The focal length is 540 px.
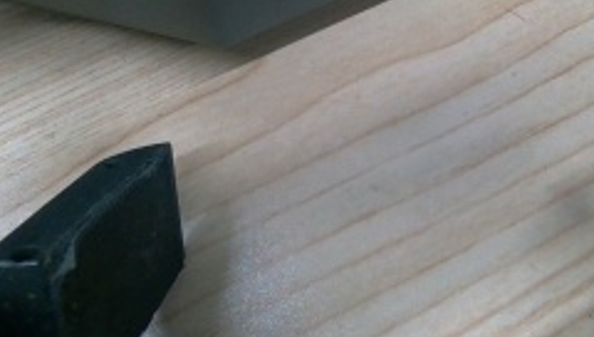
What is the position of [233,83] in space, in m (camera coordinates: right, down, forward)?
(-0.014, -0.020, 0.125)

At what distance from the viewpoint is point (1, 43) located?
0.447 ft

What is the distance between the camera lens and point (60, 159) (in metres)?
0.122

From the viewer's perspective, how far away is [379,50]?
125mm

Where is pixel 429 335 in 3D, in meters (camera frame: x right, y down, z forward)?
(0.024, 0.030, 0.097)

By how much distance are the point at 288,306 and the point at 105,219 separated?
41mm

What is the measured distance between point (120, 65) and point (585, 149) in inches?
4.20

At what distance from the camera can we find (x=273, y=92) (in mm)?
122

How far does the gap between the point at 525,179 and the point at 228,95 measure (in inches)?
2.65

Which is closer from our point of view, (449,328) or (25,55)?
(449,328)

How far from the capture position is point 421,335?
0.097 metres

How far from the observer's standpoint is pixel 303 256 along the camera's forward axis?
0.105 meters

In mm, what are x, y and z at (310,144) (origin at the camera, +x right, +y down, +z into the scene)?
(3, -5, 116)

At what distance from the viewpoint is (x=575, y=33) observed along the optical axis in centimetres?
12.2

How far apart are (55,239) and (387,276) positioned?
0.194 feet

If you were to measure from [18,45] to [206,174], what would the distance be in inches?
2.40

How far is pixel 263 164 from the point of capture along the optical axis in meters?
0.115

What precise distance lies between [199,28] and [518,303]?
0.269ft

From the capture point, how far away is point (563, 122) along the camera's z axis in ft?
0.367
